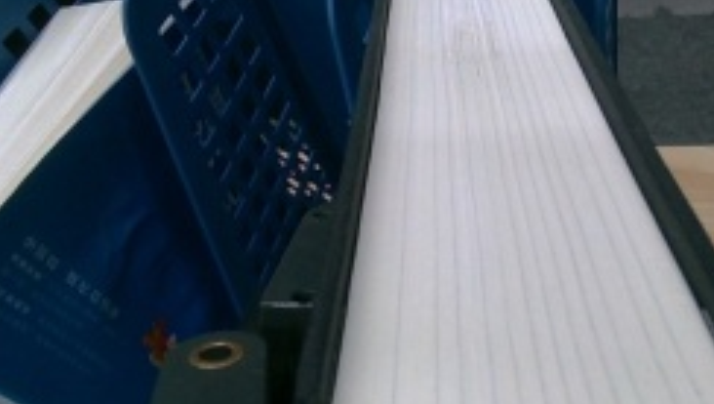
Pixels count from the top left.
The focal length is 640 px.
closest to cam between the surface at <449, 393> and the surface at <238, 153>? Answer: the surface at <449, 393>
What's the camera's distance to the surface at <133, 7>? Measure in millimetres. Roughly is fine. Answer: 240 millimetres
Where along the depth axis is the surface at <323, 185>, counting from the camera? Measure in millimetres. Roughly is fine. Answer: 378 millimetres
Please report the distance between the lens and the surface at <431, 285>. Measure in millimetres. Roughly is fine. Answer: 77 millimetres
How far back from the lens is the surface at <583, 232>? Measure in millimetres. Roughly is fine. Answer: 81 millimetres
What distance separates the surface at <493, 323> from the camera? Measure in millimetres. Roughly is fine. Answer: 72 millimetres
